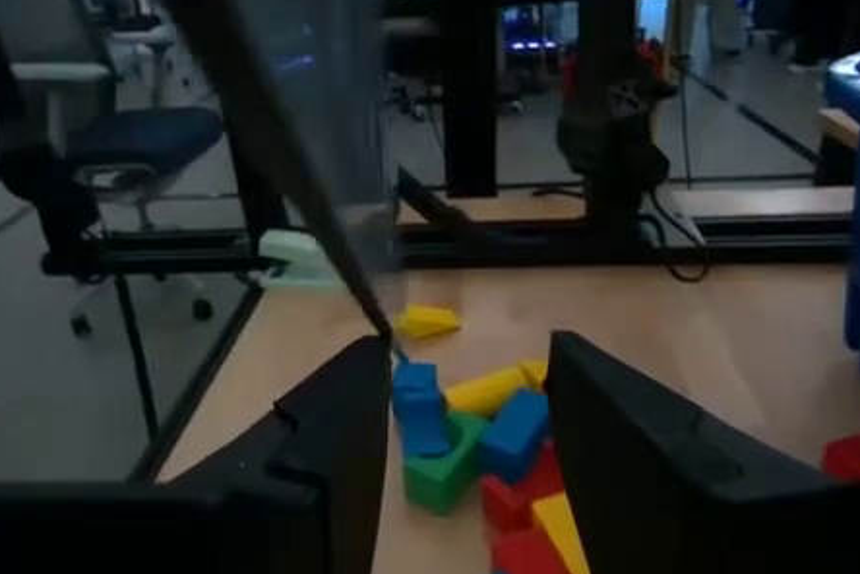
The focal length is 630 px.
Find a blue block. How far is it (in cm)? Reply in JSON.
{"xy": [512, 441], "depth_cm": 39.0}
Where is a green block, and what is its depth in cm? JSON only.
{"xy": [438, 478], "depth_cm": 37.4}
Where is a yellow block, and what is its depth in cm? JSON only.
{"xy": [477, 396], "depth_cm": 44.2}
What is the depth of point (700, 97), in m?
3.724
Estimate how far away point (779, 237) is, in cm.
63.0
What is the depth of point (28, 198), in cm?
67.7
